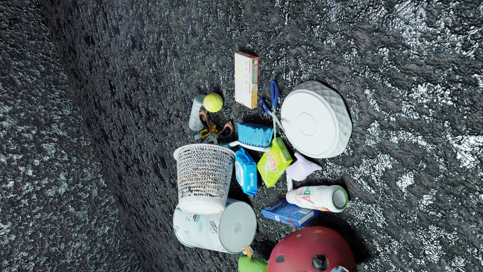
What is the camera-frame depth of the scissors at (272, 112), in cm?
94.7
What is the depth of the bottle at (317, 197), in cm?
95.0
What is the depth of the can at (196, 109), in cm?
126.8
